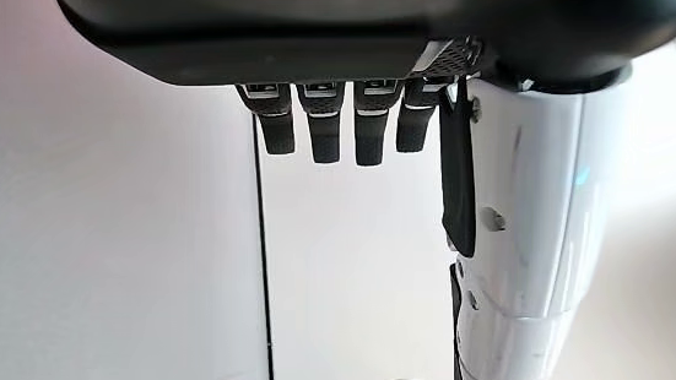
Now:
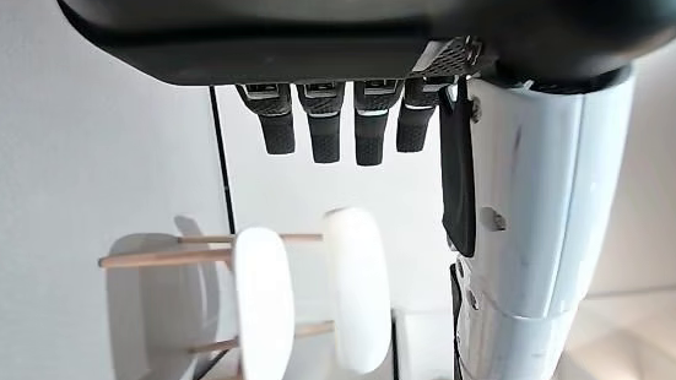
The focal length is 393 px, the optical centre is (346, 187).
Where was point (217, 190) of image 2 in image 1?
[260, 349]
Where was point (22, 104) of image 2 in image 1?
[102, 277]
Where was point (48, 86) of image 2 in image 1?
[127, 257]
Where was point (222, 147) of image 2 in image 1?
[268, 302]
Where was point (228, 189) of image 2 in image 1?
[271, 347]
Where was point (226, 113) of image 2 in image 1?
[274, 267]
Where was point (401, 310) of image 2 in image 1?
out of view
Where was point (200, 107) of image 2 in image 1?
[251, 262]
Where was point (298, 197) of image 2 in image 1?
[344, 358]
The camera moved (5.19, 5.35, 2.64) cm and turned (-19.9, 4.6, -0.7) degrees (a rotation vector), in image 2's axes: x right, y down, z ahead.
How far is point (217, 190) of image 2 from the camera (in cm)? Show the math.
Same point in image 1: (260, 349)
Lens distortion: small
With the camera's turn undone = (260, 349) rotated by (19.9, -4.6, 0.7) degrees = (233, 205)
Shift in x = 233 - 217 = 16 px
Pixels from centre = 233 - 346 = -113 px
Depth = (focal length * move right - pixels from centre * move ahead) / shift = (393 * 5.19 - (-113) * 2.64) / 16 = (2039.67 - (-298.32)) / 16 = 2337.99 / 16 = 146.1 cm
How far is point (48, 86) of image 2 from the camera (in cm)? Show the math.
Same point in image 1: (127, 257)
Lens distortion: small
With the camera's turn undone = (127, 257) rotated by (19.9, -4.6, 0.7) degrees = (83, 116)
Shift in x = 83 - 48 = 35 px
Pixels from centre = 83 - 346 = -263 px
Depth = (focal length * move right - pixels from centre * move ahead) / shift = (393 * 5.19 - (-263) * 2.64) / 35 = (2039.67 - (-694.32)) / 35 = 2733.99 / 35 = 78.1 cm
